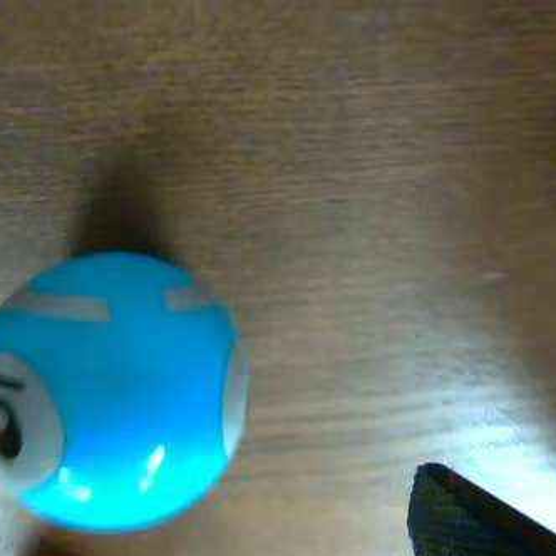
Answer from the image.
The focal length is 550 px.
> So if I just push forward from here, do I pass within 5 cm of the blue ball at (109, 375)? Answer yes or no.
yes
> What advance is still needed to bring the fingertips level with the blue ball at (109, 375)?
1.3 cm forward.
